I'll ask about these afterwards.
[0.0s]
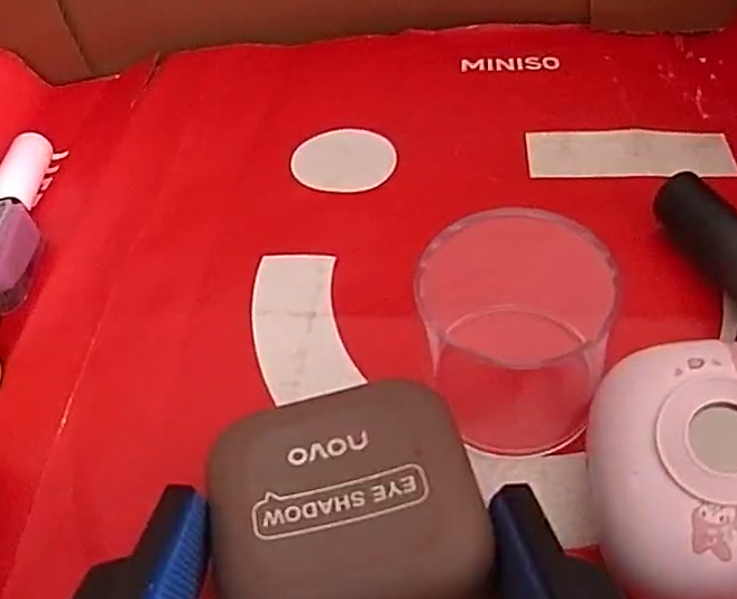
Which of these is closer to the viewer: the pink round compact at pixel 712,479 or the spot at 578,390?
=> the pink round compact at pixel 712,479
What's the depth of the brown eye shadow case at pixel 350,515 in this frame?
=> about 11.0 centimeters
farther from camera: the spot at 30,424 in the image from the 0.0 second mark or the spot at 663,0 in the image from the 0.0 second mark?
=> the spot at 663,0 in the image from the 0.0 second mark
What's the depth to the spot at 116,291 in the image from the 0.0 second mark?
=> about 18.2 centimeters
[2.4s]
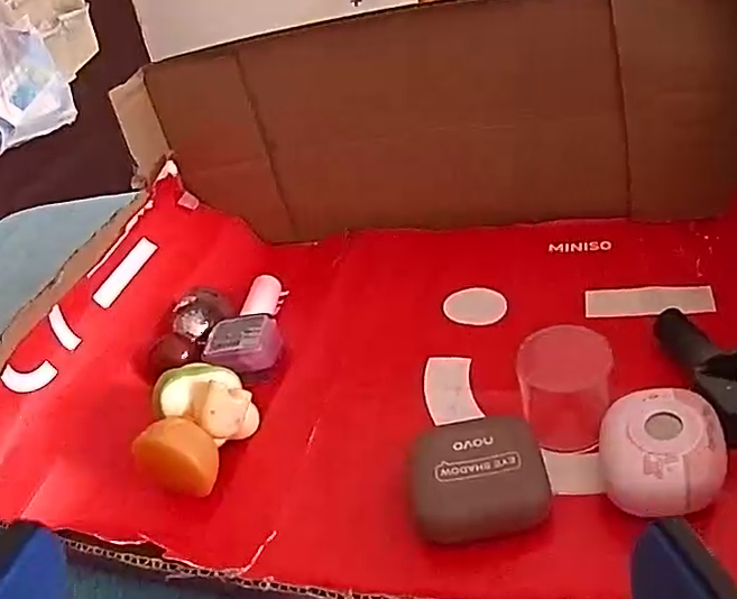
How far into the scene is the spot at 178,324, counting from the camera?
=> about 34.7 centimeters
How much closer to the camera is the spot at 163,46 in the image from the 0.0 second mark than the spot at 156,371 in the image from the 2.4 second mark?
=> 7.4 centimeters
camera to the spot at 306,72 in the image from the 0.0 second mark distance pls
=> about 24.4 centimeters
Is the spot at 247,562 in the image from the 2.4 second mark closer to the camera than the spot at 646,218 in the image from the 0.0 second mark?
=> no
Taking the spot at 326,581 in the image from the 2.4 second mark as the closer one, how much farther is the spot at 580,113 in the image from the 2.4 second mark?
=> about 12.2 centimeters
